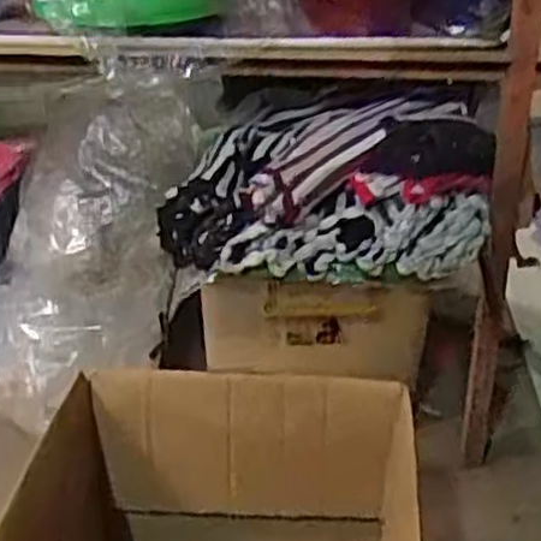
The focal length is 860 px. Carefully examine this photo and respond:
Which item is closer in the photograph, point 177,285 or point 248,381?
point 248,381

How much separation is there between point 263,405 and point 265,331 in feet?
1.285

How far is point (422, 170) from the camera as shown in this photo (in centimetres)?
111.9

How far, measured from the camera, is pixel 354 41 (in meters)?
1.047

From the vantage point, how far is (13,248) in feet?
4.341

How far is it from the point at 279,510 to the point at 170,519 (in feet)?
0.401

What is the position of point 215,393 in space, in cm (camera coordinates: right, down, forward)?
(-5.7, 13.1, 93.6)

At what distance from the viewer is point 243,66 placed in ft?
3.543

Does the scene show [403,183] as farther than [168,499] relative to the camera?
Yes

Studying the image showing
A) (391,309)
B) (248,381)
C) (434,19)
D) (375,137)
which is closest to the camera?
(248,381)

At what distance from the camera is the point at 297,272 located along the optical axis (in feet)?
3.980

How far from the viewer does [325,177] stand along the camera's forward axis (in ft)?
3.737

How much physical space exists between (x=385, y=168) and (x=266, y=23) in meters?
0.250

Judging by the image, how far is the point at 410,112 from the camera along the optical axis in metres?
1.234

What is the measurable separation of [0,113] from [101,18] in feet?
5.938

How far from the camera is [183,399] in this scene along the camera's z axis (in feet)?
3.077

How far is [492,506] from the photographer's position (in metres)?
1.283

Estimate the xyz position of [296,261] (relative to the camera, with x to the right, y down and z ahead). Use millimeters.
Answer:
(36, -13, 1192)

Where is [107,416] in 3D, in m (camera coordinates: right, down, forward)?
(-0.170, 0.153, 0.932)

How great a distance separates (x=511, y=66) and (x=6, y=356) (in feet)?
2.793

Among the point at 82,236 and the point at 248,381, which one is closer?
the point at 248,381

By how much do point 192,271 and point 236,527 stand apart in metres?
0.373

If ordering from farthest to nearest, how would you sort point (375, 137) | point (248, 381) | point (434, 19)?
point (375, 137), point (434, 19), point (248, 381)
